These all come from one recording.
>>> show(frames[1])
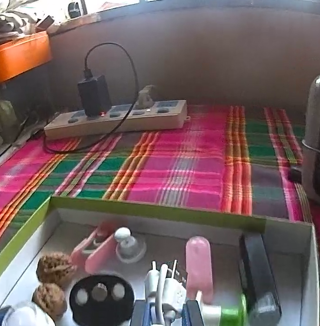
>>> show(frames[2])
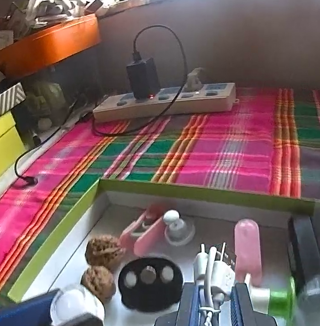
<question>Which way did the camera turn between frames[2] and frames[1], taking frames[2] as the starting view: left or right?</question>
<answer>Right.</answer>
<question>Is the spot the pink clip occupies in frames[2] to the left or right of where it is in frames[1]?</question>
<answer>Right.</answer>
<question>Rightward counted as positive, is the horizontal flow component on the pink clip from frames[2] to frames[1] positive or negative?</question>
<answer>Negative.</answer>
